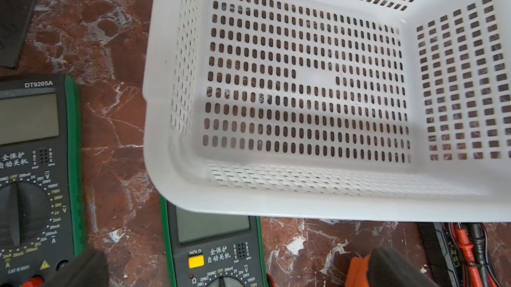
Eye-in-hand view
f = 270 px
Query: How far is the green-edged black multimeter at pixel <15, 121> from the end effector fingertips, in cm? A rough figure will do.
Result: 22 cm
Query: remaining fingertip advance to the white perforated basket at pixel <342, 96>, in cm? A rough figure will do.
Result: 23 cm
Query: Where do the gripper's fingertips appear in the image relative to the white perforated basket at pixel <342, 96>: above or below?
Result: Below
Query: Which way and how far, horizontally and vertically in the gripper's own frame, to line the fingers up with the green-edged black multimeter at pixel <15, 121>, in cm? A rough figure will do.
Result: Left by 18 cm / down by 2 cm
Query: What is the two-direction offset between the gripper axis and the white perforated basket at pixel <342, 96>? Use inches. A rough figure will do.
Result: Right by 5 in / down by 2 in
